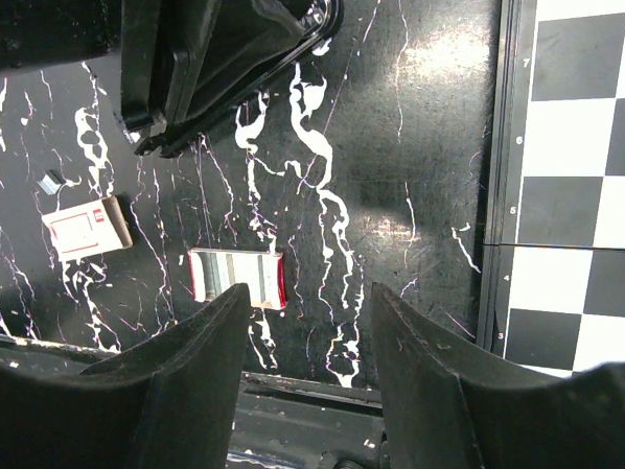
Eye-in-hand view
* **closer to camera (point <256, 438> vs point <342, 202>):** Point <342, 202>
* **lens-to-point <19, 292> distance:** 37.1 centimeters
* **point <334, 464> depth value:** 31.9 centimeters
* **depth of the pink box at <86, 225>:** 30.9 centimeters
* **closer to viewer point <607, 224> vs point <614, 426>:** Point <614, 426>
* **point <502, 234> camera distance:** 21.5 centimeters
